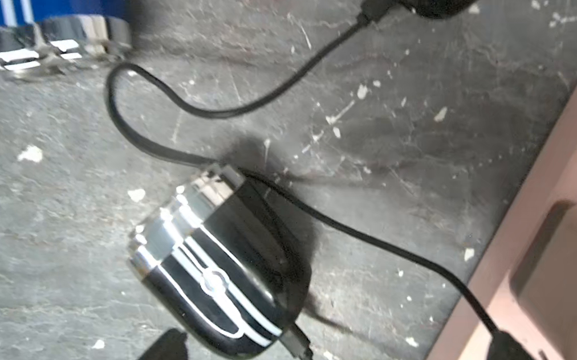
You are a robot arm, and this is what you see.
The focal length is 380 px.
Checking: how far is the point at (486, 90) from my camera right now? -> 15.7 centimetres
In this image, which is closer: the point at (568, 296) or the point at (574, 126)? -> The point at (568, 296)
Give me the depth of the point at (344, 175). -> 17.4 centimetres
Which of these two is further from the camera: the point at (475, 40), the point at (198, 346)? -> The point at (198, 346)
